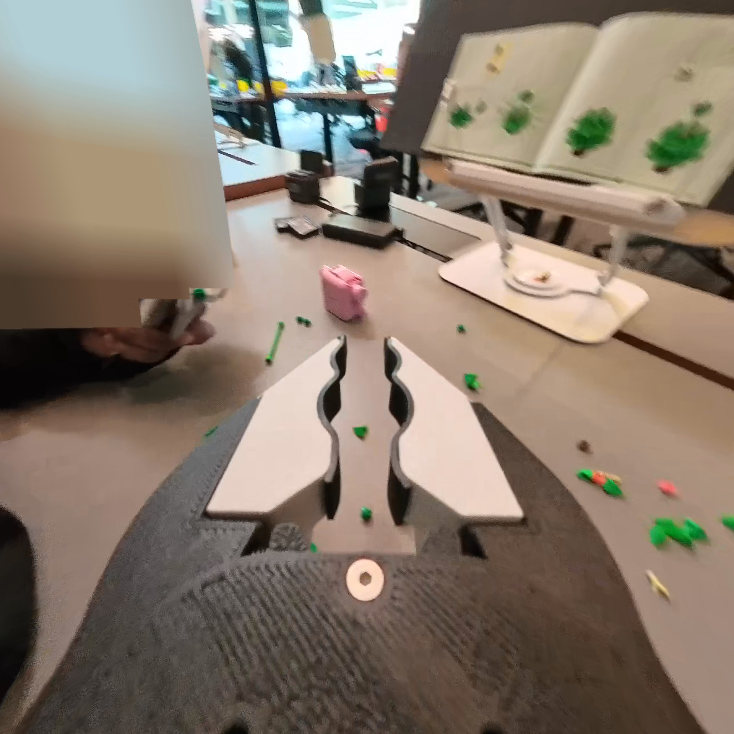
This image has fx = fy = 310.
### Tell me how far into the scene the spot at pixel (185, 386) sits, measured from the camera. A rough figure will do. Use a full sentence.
The distance from the camera to the spot at pixel (185, 386) is 31 cm.

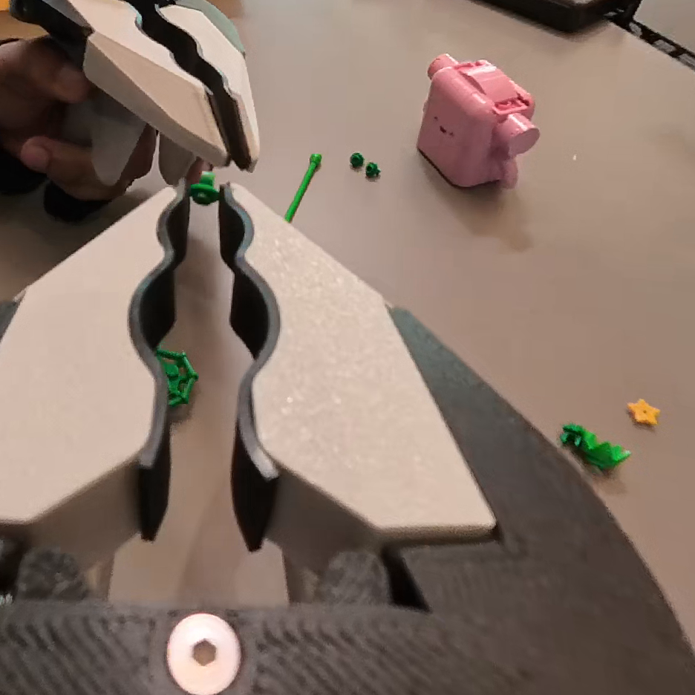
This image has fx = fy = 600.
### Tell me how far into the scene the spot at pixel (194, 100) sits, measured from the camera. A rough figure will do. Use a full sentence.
The distance from the camera to the spot at pixel (194, 100) is 17 cm.

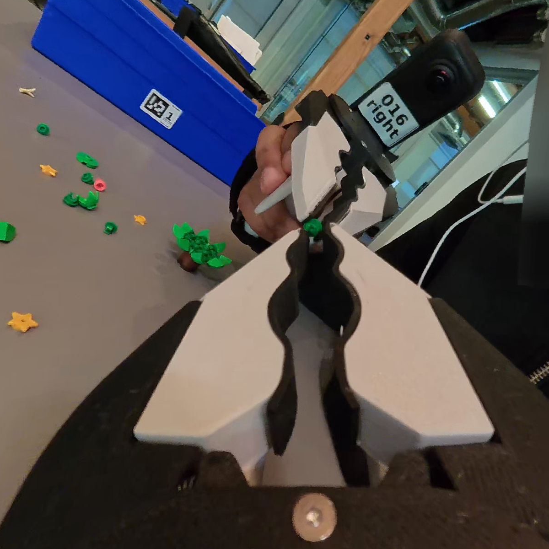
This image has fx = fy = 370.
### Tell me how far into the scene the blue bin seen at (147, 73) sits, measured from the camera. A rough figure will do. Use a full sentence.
The distance from the camera to the blue bin seen at (147, 73) is 45 cm.

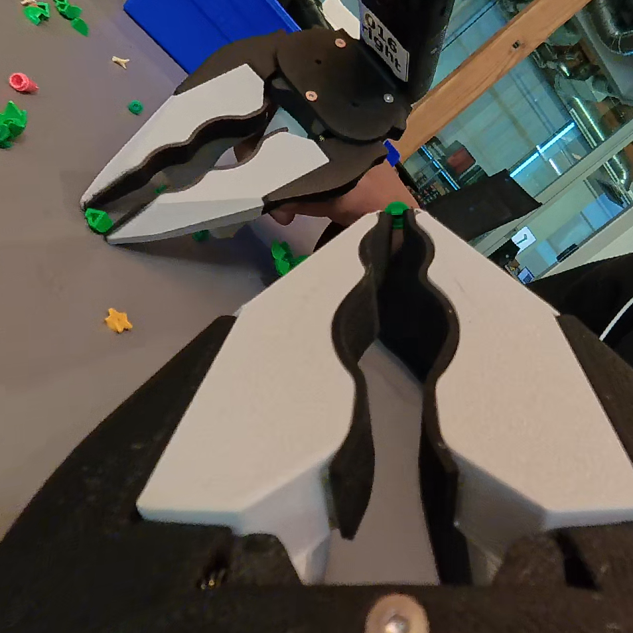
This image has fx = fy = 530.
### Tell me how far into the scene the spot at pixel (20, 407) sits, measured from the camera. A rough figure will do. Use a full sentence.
The distance from the camera to the spot at pixel (20, 407) is 16 cm.

